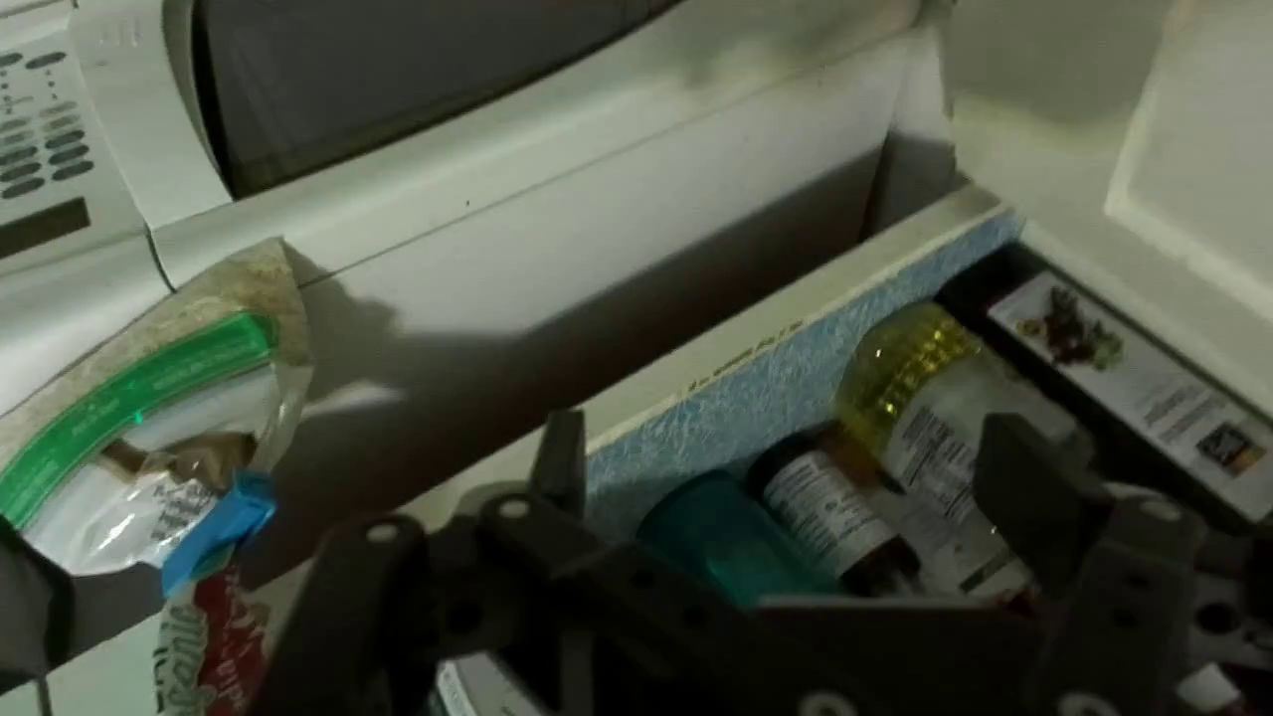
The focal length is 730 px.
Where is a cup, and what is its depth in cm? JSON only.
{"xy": [731, 538], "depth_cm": 36.9}
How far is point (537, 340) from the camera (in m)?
0.393
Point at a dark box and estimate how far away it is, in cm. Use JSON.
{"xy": [1134, 378], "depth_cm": 34.6}
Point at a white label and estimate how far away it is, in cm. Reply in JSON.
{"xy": [825, 512], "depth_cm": 39.4}
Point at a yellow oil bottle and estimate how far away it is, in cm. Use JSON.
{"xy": [910, 388], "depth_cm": 36.7}
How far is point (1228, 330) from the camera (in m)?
0.277
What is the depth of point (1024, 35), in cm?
25.0
